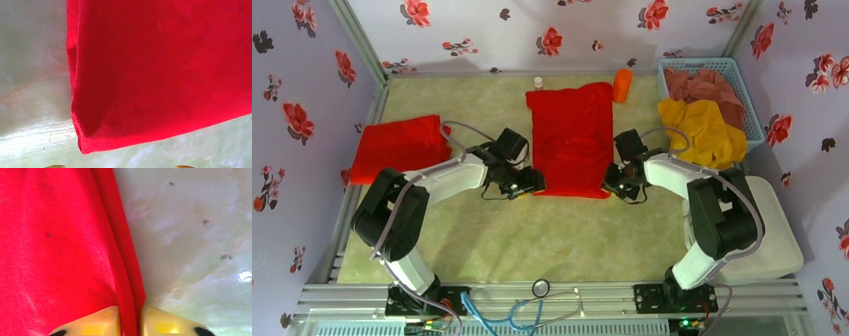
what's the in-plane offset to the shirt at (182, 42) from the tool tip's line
right 35 mm, up 31 mm
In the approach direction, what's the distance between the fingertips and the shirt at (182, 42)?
60 mm
